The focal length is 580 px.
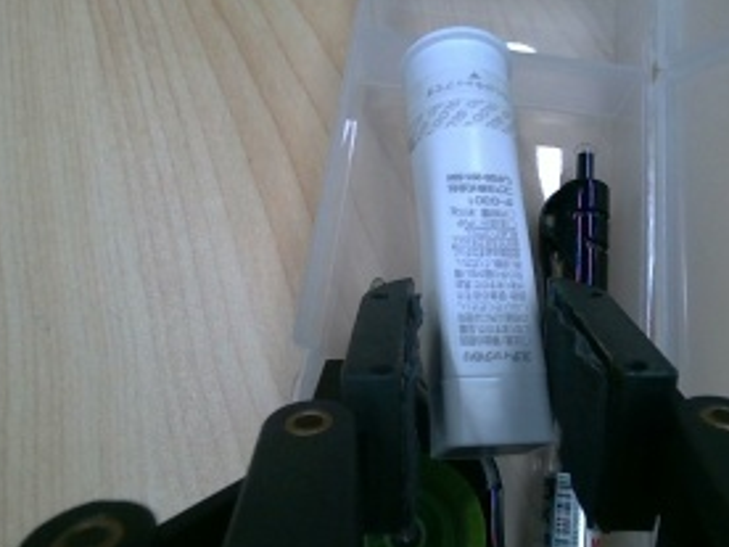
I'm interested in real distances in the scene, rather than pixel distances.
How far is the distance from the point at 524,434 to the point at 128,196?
0.368 feet

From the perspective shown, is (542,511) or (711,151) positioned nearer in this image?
(542,511)

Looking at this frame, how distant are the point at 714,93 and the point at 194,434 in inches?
6.23

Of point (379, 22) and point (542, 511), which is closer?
point (542, 511)

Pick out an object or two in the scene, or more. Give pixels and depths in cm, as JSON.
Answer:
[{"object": "black pen", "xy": [582, 233], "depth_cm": 12.8}]

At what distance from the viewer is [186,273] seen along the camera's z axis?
0.14 metres

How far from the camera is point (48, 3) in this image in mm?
166

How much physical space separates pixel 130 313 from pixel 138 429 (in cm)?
2.6

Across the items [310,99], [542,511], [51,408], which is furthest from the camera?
[310,99]

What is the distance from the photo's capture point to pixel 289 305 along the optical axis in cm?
13.7

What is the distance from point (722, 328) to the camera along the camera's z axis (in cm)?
12.9

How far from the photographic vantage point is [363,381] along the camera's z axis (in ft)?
0.23

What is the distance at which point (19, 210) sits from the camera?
0.15m

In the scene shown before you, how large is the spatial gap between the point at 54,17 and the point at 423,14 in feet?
0.33

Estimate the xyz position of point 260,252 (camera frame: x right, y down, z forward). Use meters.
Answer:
(-0.024, -0.005, 0.141)

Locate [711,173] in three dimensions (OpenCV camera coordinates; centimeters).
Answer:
(9.1, -2.6, 14.1)

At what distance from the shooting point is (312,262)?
0.458 ft

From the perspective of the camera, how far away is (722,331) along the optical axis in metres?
0.13
